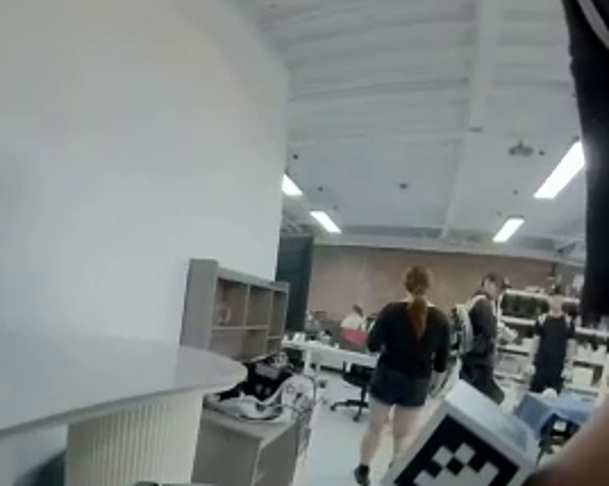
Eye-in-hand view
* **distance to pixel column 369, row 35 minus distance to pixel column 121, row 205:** 4.2 feet.
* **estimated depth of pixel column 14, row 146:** 2.2 feet.
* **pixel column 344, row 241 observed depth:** 19.3 feet.
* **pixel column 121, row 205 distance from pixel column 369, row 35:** 6.8 feet.
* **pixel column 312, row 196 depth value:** 17.8 feet.
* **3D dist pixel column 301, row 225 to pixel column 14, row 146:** 17.0 feet.
